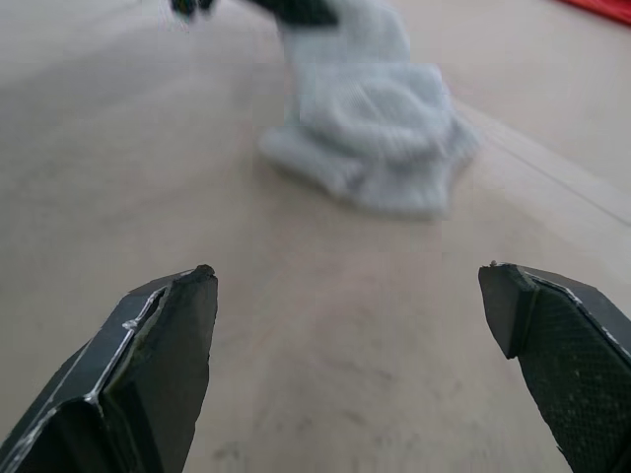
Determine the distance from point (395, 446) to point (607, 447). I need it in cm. 8.0
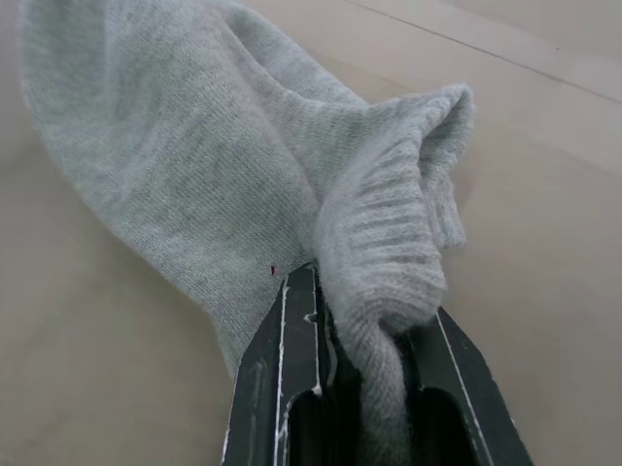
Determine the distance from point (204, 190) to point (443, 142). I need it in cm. 6.4
